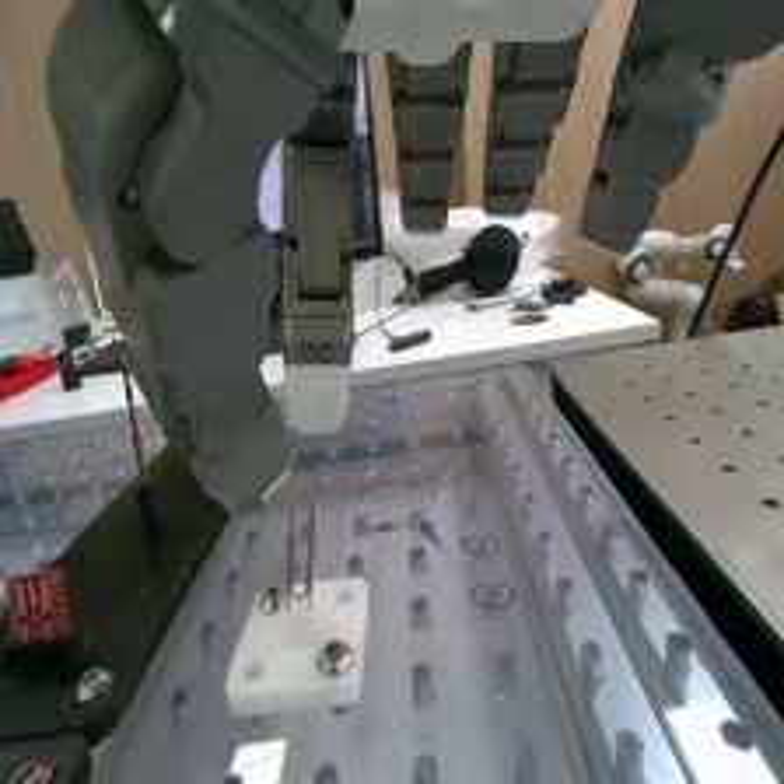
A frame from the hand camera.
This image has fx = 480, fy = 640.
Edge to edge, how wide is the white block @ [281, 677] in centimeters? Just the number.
4.0
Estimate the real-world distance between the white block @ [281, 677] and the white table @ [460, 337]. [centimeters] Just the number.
59.6
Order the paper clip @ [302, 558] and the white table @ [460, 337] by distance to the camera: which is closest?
paper clip
